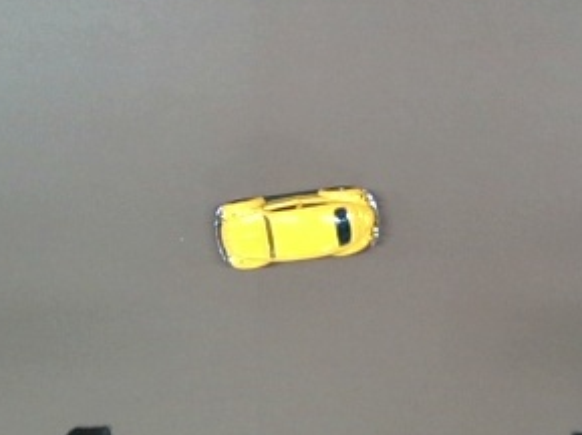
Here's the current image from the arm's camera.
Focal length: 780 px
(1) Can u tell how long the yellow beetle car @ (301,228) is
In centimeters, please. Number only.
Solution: 11
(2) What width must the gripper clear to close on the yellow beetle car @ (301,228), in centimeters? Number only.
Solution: 4
